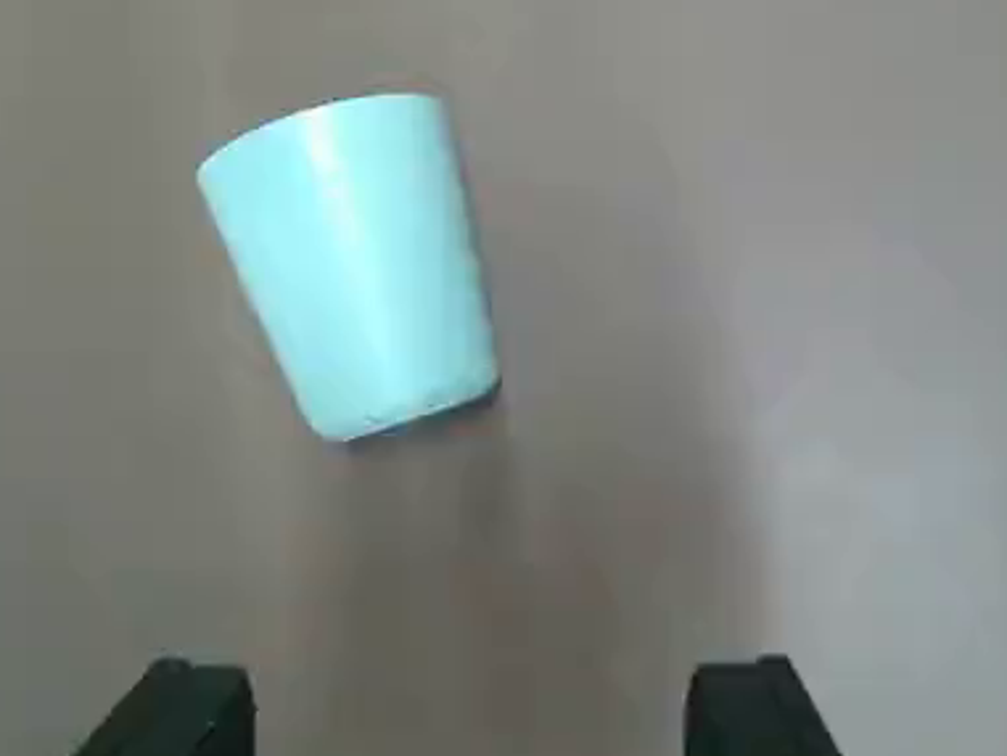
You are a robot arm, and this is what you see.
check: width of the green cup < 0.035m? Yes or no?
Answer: no
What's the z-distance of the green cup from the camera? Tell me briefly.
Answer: From the lens, the green cup is about 0.272m away.
